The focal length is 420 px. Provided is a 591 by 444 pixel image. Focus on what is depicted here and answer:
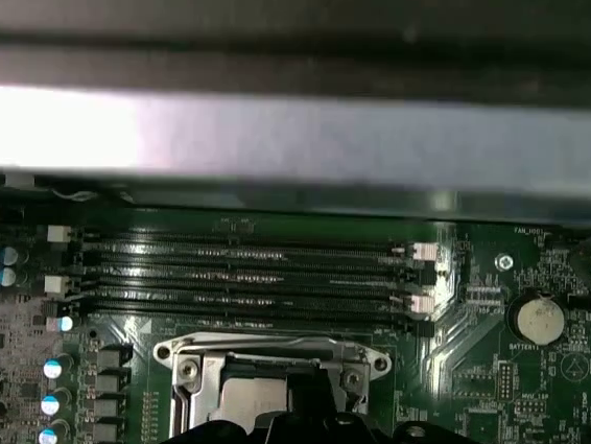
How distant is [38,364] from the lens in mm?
176

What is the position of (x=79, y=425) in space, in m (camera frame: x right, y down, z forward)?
(-0.094, 0.089, 0.175)

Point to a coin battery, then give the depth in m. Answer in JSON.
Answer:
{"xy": [537, 317], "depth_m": 0.175}

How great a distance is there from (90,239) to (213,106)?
0.165 m

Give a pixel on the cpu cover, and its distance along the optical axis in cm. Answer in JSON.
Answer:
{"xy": [266, 342], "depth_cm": 17.6}

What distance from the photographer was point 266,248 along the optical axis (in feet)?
0.587

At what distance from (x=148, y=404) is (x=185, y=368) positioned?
0.024 meters

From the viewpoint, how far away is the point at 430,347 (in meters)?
0.180

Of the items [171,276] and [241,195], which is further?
[171,276]

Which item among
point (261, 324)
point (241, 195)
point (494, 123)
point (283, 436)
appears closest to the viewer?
point (494, 123)

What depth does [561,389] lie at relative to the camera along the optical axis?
180mm

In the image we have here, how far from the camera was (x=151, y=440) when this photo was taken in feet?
0.573

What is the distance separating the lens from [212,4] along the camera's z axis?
0.105 ft

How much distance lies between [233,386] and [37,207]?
0.117 metres

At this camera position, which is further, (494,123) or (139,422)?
(139,422)

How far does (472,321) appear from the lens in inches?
7.11

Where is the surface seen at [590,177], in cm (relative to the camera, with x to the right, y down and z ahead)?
(2.3, -0.4, 3.3)

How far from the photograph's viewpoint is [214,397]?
0.170m

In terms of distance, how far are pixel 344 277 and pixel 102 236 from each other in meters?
0.106
